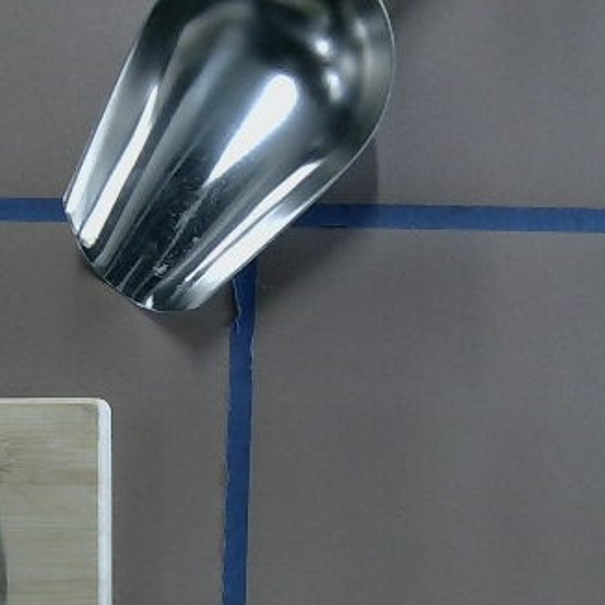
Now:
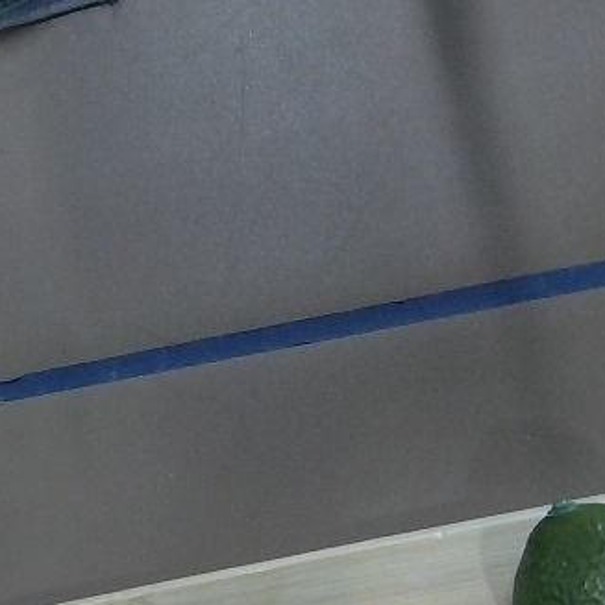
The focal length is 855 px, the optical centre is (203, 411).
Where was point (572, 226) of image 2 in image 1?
[4, 161]
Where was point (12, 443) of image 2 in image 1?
out of view
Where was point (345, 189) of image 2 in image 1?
out of view
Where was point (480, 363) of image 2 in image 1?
out of view
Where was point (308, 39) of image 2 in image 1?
out of view
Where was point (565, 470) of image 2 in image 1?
out of view
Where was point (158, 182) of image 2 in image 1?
out of view
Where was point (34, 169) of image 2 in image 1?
out of view
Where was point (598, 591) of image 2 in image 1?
out of view
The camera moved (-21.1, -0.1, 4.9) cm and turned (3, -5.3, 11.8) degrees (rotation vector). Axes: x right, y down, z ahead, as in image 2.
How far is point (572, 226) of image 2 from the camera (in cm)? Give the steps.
In image 1: (4, 161)
Lens distortion: small
Corrected for the turn = (4, 161) rotated by (-3, 5.3, -11.8) degrees = (47, 249)
Disparity in x = 47 - 572 = -525 px
Pixels from centre = 47 - 203 = -156 px
Depth = (focal length * move right - pixels from centre * move ahead) / disparity = (855 * (-21.1) - (-156) * 4.9) / (-525) = (-18040.5 - (-764.4)) / (-525) = -17276.1 / (-525) = 32.9 cm
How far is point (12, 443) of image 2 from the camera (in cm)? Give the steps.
In image 1: out of view, so can't triangulate
Estimated depth: about 35.5 cm
